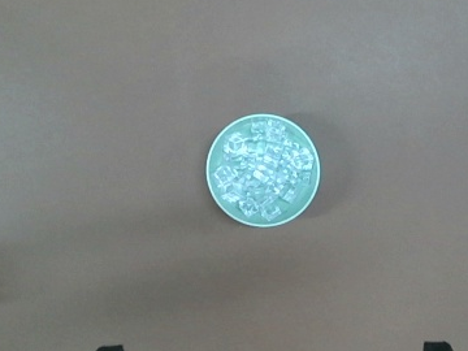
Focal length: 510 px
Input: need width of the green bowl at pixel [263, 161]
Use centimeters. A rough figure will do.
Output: 13 cm.
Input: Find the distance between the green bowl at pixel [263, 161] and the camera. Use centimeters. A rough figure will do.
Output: 61 cm.
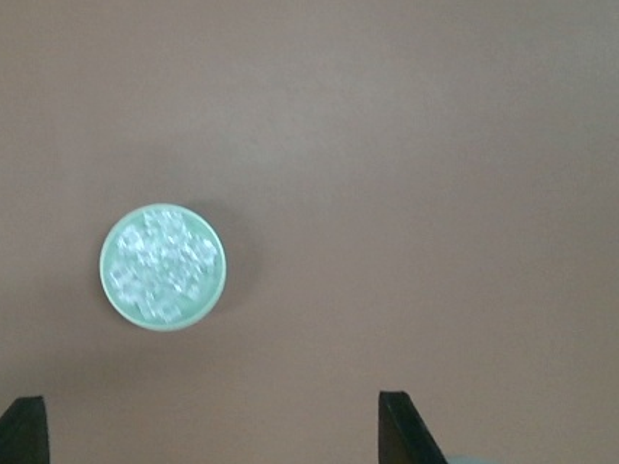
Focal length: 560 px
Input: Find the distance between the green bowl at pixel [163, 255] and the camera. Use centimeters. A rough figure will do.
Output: 63 cm.
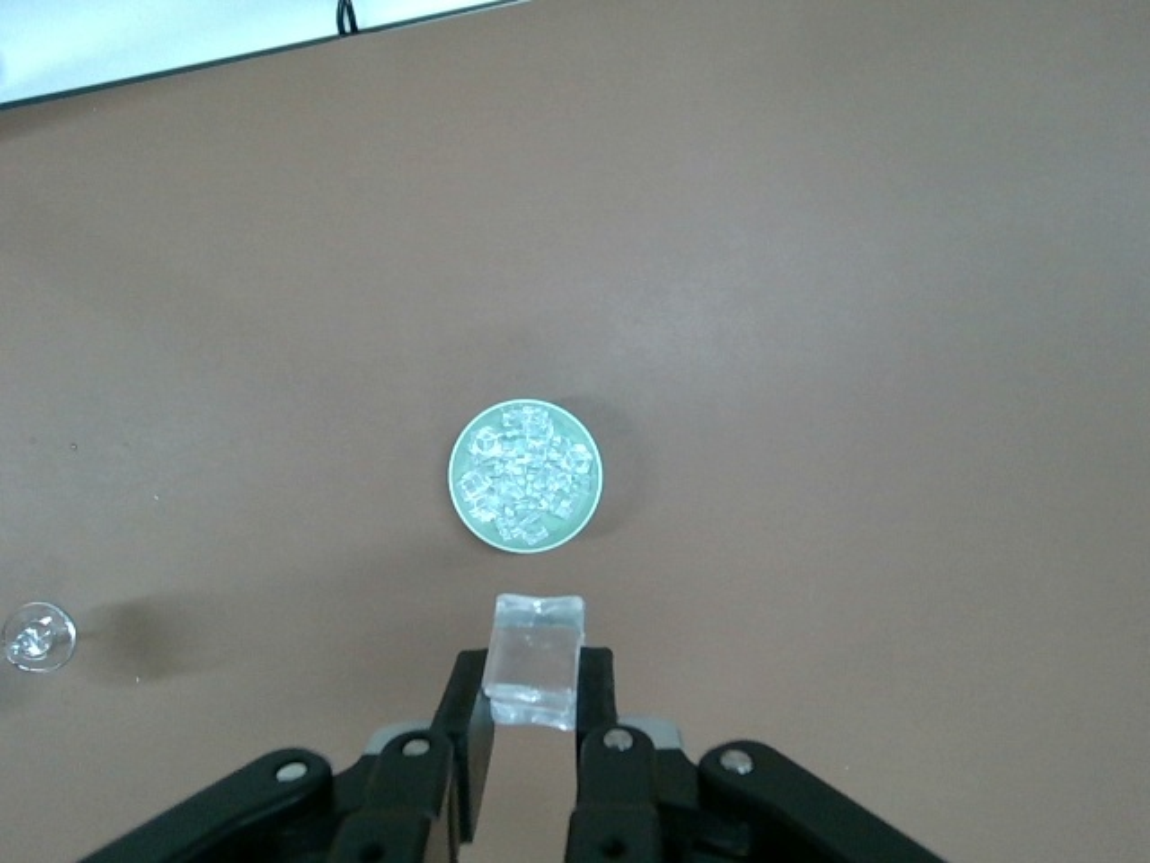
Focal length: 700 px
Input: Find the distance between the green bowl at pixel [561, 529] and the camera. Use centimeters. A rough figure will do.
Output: 62 cm.
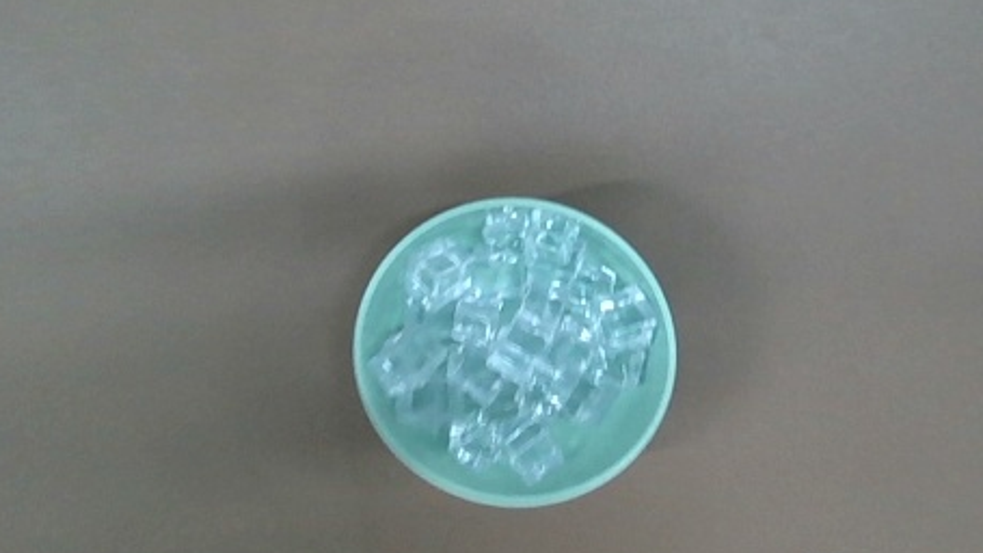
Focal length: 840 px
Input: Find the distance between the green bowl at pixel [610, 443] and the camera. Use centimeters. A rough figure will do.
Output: 36 cm.
